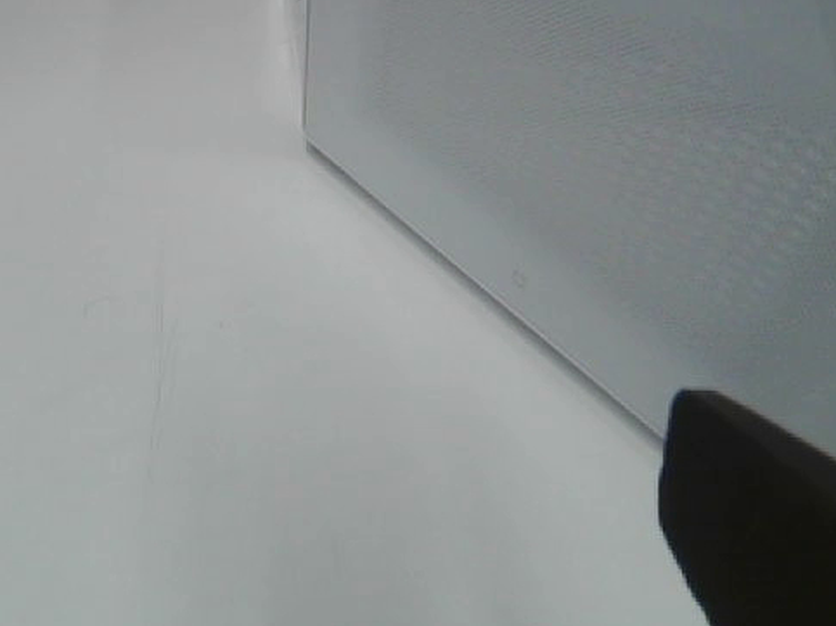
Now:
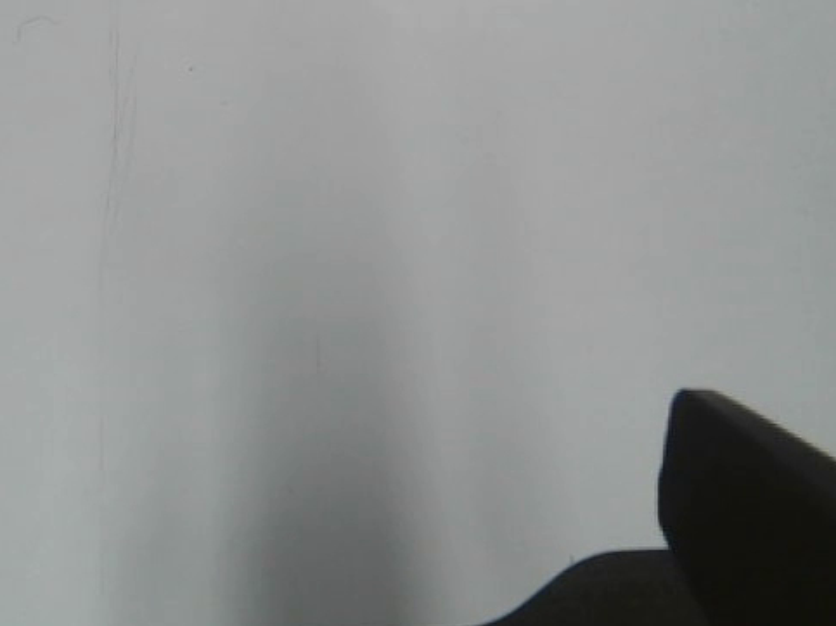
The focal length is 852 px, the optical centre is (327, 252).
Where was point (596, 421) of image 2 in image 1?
[600, 594]
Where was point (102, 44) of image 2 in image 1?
[155, 310]
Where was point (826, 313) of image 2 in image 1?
hidden
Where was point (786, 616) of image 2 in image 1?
on the gripper
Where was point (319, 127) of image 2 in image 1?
[330, 359]
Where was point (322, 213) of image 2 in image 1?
[337, 426]
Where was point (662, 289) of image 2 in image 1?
[641, 474]
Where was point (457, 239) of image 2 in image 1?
[455, 441]
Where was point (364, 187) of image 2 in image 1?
[371, 403]
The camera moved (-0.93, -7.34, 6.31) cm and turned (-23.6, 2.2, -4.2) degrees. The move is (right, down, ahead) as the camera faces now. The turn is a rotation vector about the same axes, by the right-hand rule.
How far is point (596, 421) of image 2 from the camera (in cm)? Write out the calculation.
Same point in image 1: (600, 594)
Lens distortion: small
Without the rotation = (600, 594) rotated by (23.6, -2.2, 4.2) degrees = (534, 241)
Disparity in y = 241 − 421 = -180 px
Pixels from centre = 241 − 252 = -11 px
Depth = (focal length × move down − pixels from centre × move ahead) ÷ disparity = (852 × (-7.34) − (-11) × 6.31) ÷ (-180) = (-6253.68 − (-69.41)) ÷ (-180) = -6184.27 ÷ (-180) = 34.4 cm
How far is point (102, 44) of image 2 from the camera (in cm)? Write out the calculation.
Same point in image 1: (155, 310)
Lens distortion: small
Without the rotation = (155, 310) rotated by (23.6, -2.2, 4.2) degrees = (118, -70)
Disparity in y = -70 − 44 = -114 px
Pixels from centre = -70 − 252 = -322 px
Depth = (focal length × move down − pixels from centre × move ahead) ÷ disparity = (852 × (-7.34) − (-322) × 6.31) ÷ (-114) = (-6253.68 − (-2031.82)) ÷ (-114) = -4221.86 ÷ (-114) = 37.0 cm
